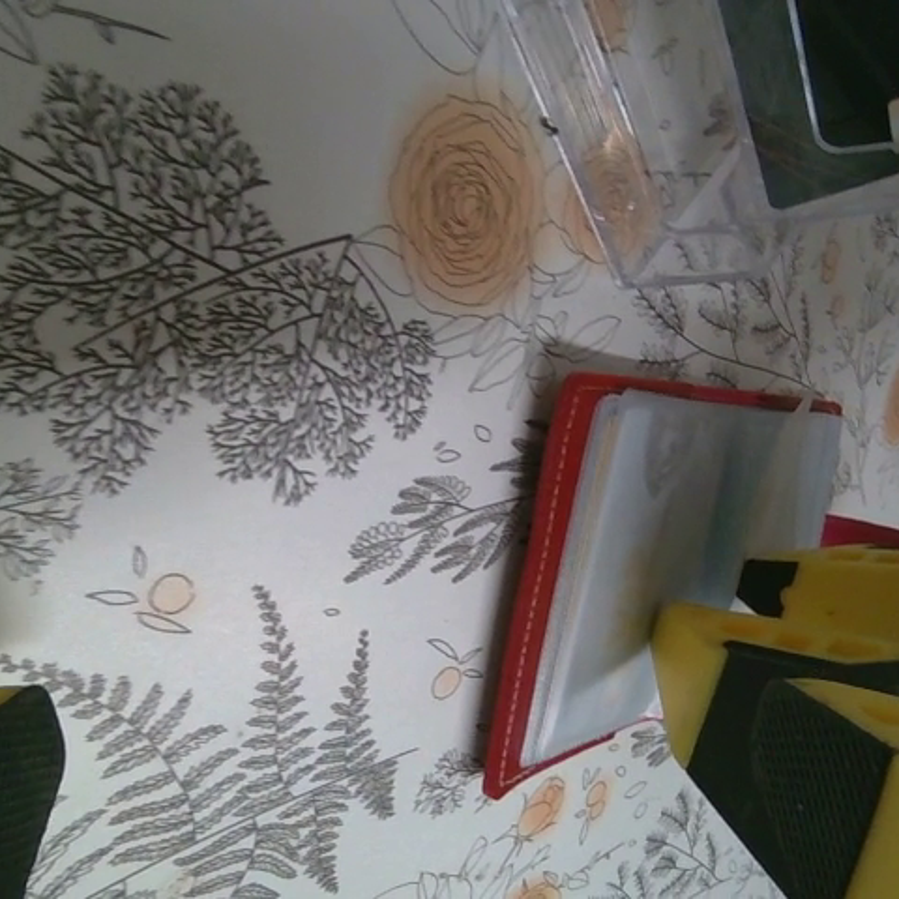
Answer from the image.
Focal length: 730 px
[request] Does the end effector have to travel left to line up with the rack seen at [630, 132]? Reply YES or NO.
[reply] NO
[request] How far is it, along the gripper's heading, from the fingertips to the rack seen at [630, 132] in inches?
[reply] 4.3
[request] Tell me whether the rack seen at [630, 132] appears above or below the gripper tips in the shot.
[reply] above
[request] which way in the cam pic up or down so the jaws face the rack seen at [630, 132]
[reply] up
